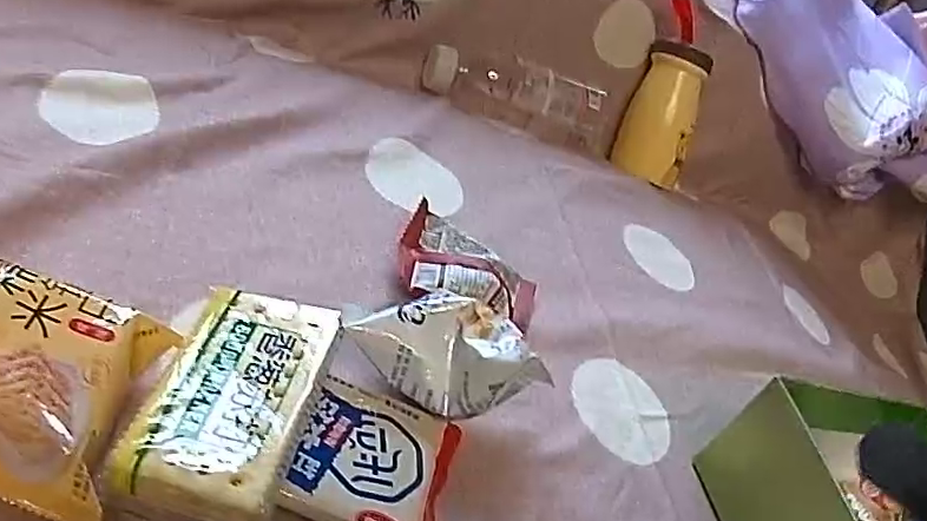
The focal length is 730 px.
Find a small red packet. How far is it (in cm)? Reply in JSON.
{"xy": [454, 263], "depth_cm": 36.7}
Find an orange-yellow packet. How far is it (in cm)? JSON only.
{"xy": [12, 399], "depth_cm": 19.9}
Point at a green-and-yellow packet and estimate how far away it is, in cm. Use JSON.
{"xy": [224, 410], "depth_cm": 23.9}
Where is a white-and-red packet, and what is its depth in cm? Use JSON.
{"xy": [377, 469], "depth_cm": 26.4}
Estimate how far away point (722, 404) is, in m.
0.41
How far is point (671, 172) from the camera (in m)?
0.62
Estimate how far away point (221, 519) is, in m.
0.21
